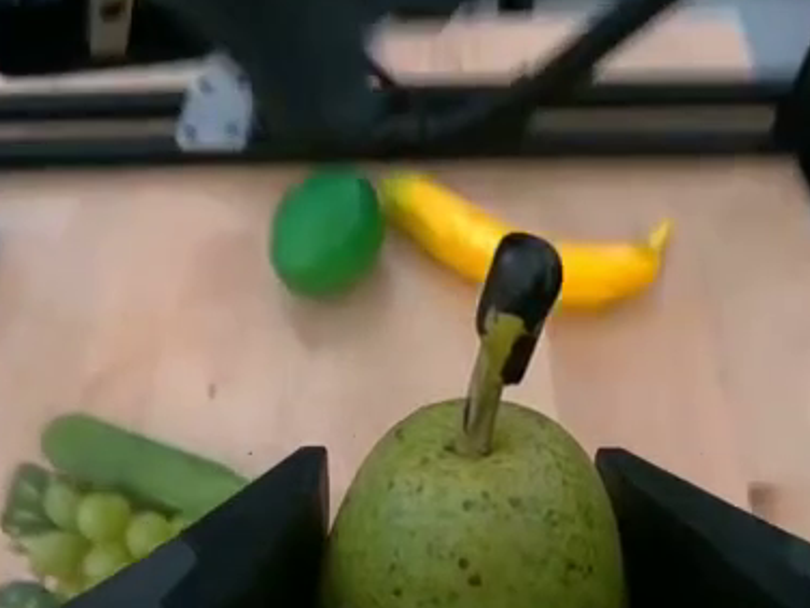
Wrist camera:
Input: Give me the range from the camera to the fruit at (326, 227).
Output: 16 in
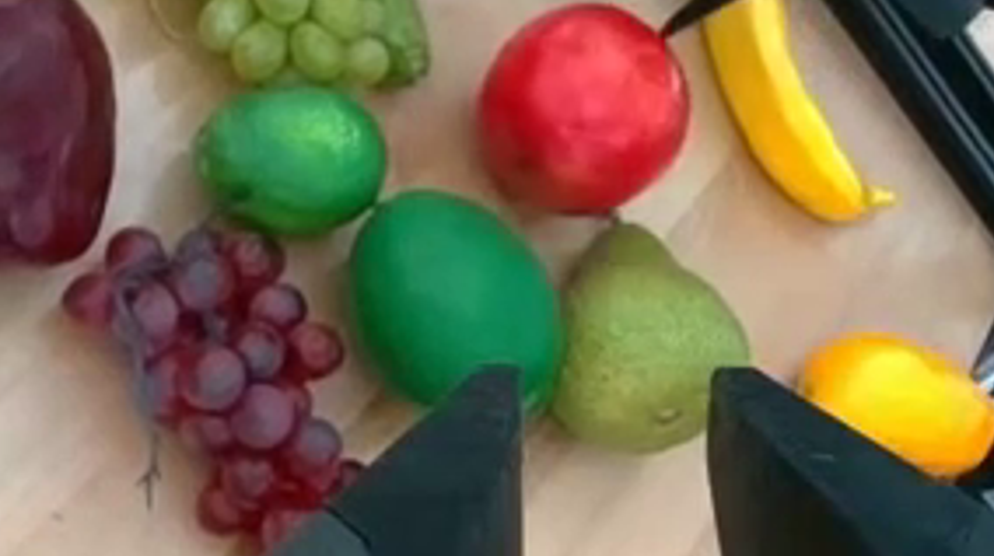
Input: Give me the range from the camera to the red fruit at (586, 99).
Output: 16 in
